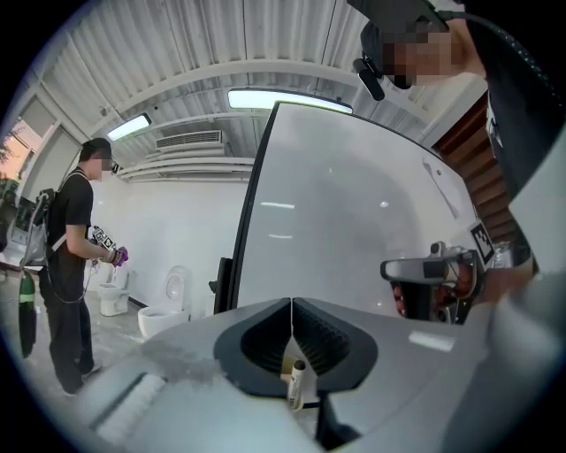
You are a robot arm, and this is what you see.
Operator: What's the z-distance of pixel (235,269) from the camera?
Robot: Estimated at 9.1 inches.
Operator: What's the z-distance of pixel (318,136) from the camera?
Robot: Estimated at 13.1 inches.
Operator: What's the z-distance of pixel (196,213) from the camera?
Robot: Estimated at 63.7 inches.
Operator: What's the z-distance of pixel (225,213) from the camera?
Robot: Estimated at 65.1 inches.
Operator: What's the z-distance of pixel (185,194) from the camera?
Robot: Estimated at 65.9 inches.
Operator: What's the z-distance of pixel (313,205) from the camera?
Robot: Estimated at 11.0 inches.
